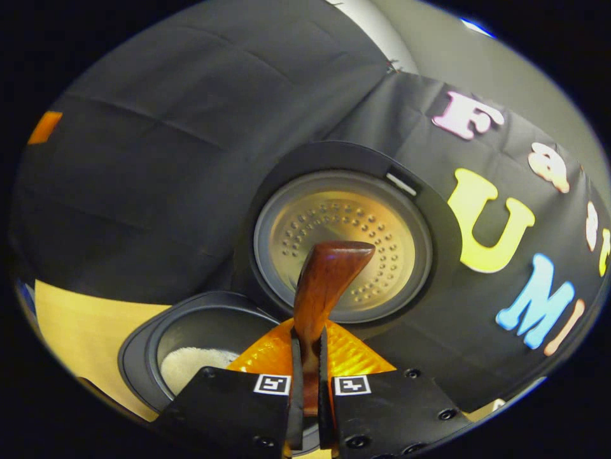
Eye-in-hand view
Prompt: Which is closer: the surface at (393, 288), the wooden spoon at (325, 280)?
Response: The wooden spoon at (325, 280), by the look of it.

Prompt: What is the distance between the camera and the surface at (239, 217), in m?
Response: Roughly 0.747 meters from the viewpoint.

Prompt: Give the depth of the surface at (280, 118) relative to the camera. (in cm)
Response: Estimated at 64.1 centimeters.

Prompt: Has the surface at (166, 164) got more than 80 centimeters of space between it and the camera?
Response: No

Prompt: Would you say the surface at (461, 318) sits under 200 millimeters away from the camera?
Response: No

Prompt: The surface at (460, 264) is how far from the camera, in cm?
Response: Around 50.6 centimeters.

